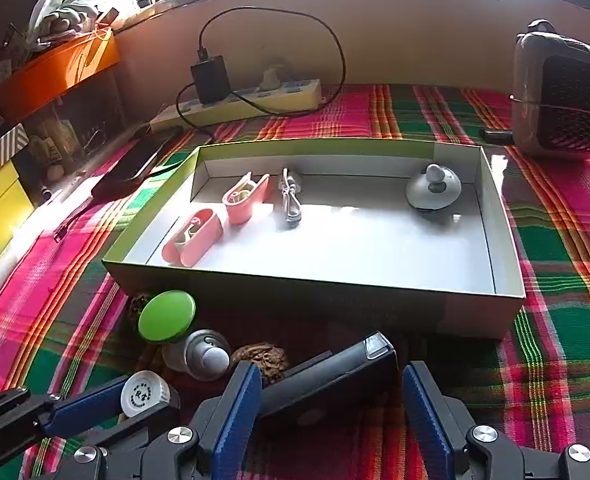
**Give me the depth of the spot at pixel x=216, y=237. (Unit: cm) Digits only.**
24.1

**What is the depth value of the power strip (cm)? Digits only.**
42.0

